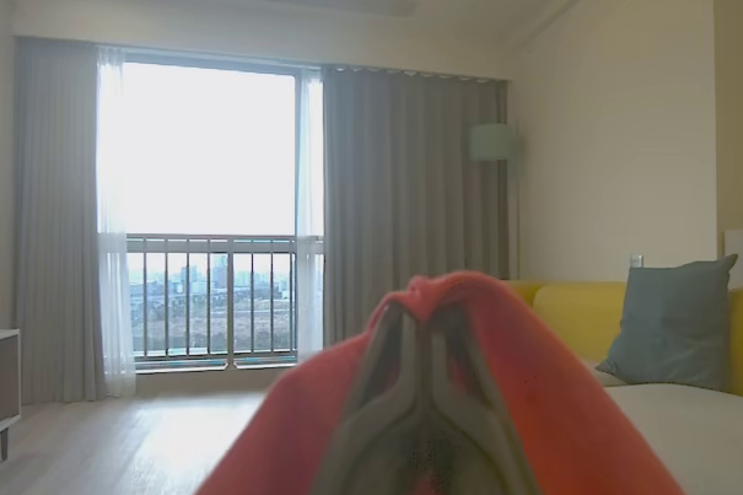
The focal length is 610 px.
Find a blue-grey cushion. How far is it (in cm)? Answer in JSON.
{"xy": [671, 344], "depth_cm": 186.8}
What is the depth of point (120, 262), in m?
3.296
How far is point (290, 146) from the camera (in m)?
3.653
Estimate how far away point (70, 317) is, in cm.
305.2
